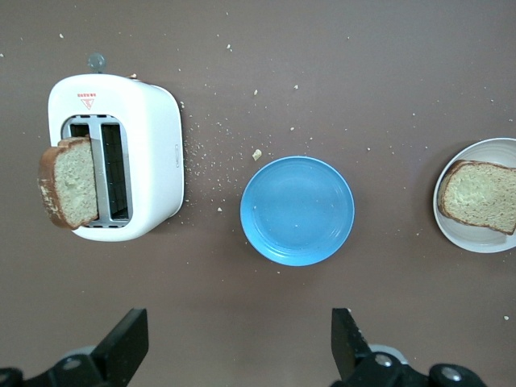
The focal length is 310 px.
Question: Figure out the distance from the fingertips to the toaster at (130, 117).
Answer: 31.9 centimetres

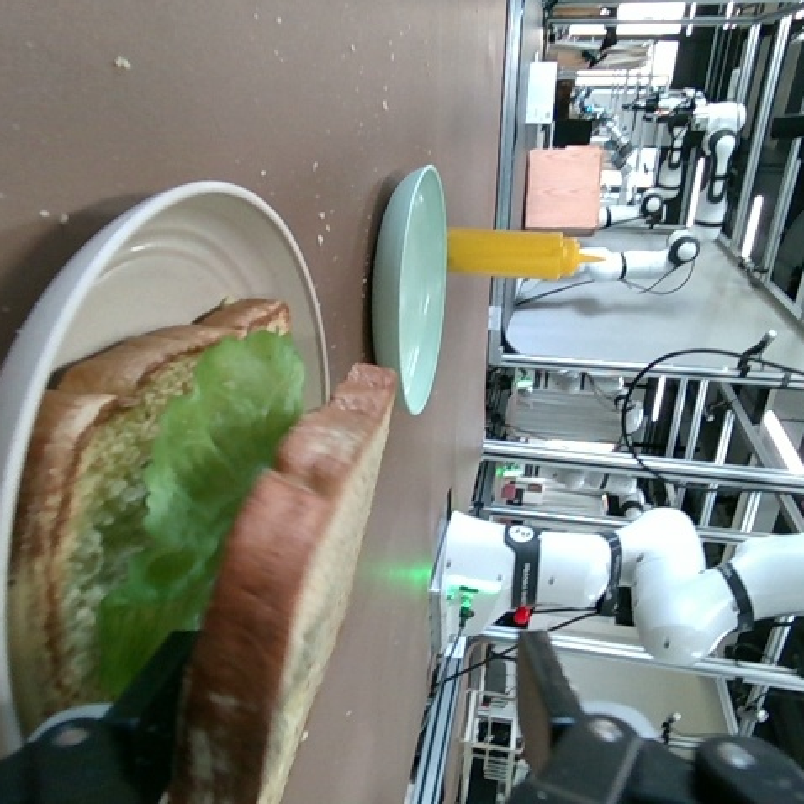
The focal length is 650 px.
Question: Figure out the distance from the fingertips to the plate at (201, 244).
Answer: 14.1 centimetres

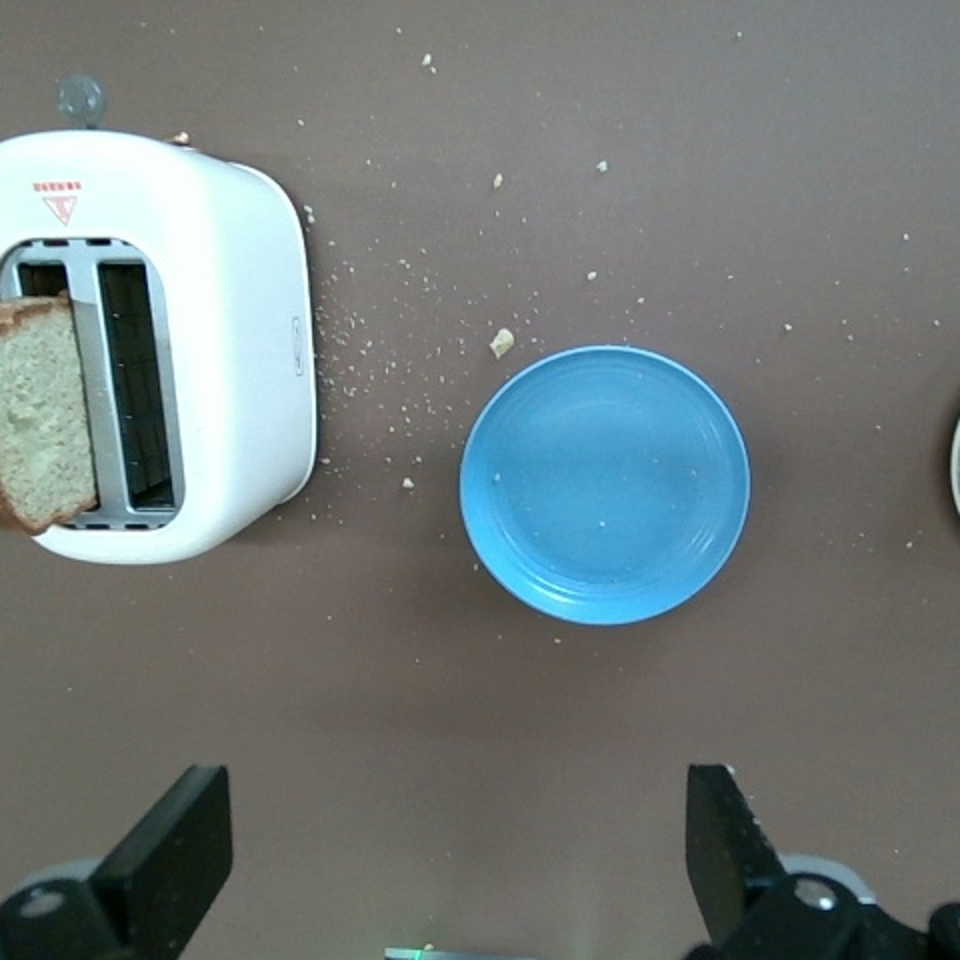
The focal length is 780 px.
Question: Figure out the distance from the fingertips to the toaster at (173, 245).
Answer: 31.8 centimetres

